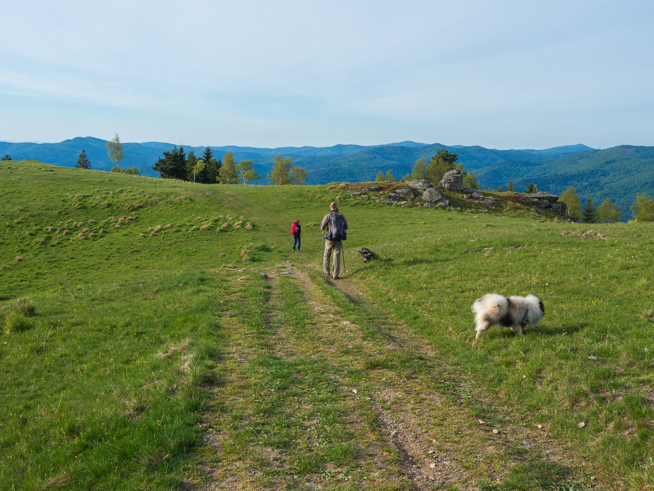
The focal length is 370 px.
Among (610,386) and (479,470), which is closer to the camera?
(479,470)

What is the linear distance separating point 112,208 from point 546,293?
52.4 metres

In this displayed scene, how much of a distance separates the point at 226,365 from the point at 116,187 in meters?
63.0

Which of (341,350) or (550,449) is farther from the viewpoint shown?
(341,350)

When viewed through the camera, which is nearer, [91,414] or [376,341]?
[91,414]

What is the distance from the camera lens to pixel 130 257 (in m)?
32.8

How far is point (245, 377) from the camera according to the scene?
8640 millimetres

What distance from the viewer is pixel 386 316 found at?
1352 centimetres

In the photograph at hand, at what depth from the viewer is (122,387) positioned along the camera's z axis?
8.79m

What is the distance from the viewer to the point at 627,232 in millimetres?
20799

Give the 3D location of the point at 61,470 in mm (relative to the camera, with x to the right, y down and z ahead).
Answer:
(-4156, 3526, 5956)

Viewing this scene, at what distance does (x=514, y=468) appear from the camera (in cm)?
536

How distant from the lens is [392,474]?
536cm

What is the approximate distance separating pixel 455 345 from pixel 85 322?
13.5 meters

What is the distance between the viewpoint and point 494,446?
5.98 m

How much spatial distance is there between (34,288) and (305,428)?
27.3 meters

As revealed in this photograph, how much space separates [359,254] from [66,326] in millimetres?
16487

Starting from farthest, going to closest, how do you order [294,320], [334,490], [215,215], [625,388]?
[215,215] → [294,320] → [625,388] → [334,490]

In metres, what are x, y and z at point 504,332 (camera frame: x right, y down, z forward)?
(5.00, 2.46, 10.35)

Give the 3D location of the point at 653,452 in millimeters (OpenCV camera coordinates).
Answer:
(4650, 2946, 5145)

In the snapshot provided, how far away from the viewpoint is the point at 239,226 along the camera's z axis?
40.7 metres

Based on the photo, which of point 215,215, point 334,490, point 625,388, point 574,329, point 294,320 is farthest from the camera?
point 215,215

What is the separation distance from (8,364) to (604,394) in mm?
15467
